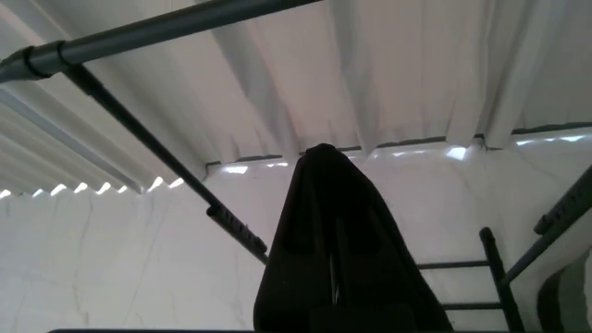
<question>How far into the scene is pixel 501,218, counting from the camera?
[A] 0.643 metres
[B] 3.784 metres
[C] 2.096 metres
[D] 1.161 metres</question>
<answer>[D]</answer>
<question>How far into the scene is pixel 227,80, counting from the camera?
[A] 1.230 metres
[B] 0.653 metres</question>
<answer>[A]</answer>
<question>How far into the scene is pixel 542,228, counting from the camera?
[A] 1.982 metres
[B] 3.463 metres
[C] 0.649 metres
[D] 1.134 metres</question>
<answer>[C]</answer>
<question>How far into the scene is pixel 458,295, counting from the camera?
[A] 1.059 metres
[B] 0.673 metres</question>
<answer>[A]</answer>
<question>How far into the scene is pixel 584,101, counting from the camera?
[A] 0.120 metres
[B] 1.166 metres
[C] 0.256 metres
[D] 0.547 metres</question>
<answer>[B]</answer>
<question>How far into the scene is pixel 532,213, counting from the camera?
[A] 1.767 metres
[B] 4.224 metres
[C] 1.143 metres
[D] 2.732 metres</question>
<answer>[C]</answer>
